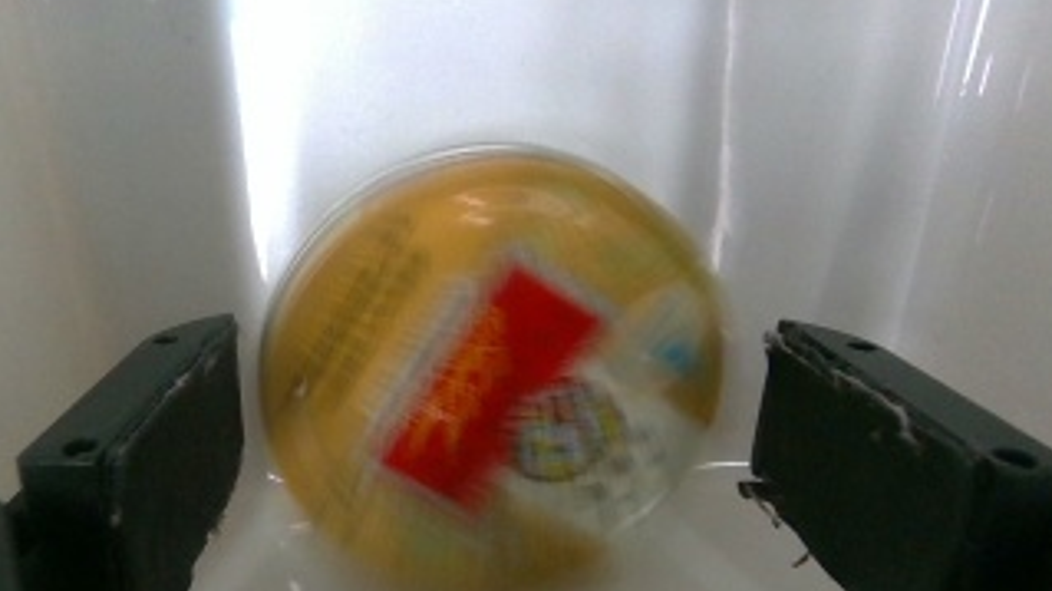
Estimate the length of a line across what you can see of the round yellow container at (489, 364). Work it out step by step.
Actual size ≈ 5.6 cm
Edges: (324, 532), (650, 205)
Apparent size = sqrt((650 - 324)^2 + (532 - 205)^2) = 462 px
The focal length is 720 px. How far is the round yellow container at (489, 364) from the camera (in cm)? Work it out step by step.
Distance from the camera = focal length * actual size / apparent size = 720 * 5.6 / 462 = 8.7 cm
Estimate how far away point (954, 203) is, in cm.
12.8
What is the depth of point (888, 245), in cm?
13.1
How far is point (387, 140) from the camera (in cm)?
12.5
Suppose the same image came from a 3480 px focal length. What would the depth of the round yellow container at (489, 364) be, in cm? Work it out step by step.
Distance from the camera = focal length * actual size / apparent size = 3480 * 5.6 / 462 = 42.2 cm
